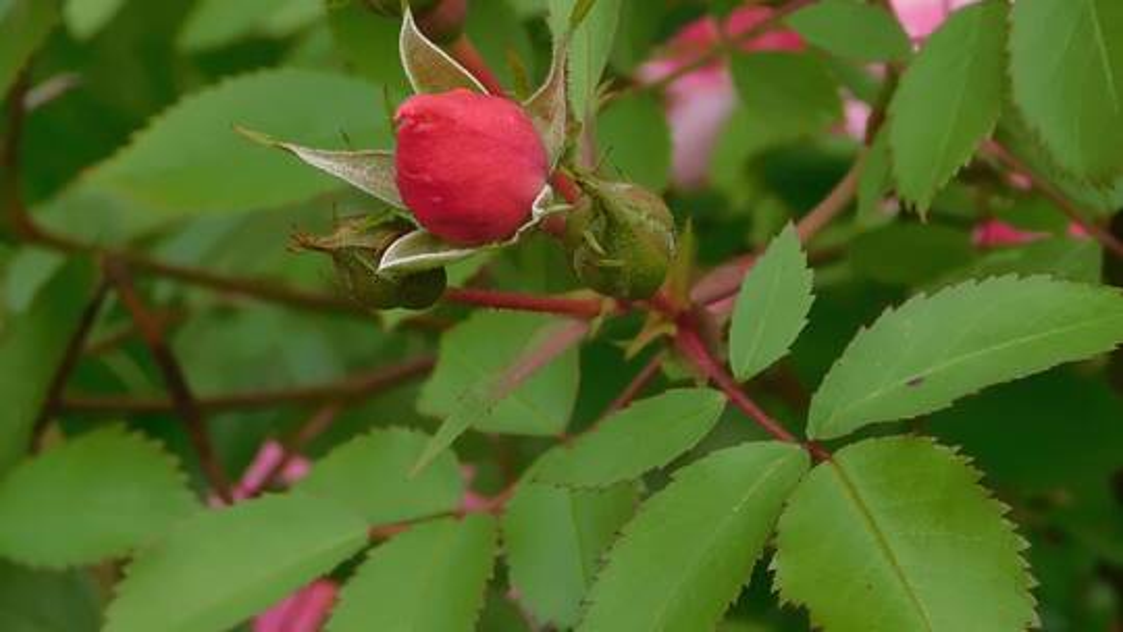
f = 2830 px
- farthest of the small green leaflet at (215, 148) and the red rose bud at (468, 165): small green leaflet
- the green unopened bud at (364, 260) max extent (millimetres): 18
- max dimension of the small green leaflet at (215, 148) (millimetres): 49
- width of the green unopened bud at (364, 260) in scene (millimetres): 11
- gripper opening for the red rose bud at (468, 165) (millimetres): 19
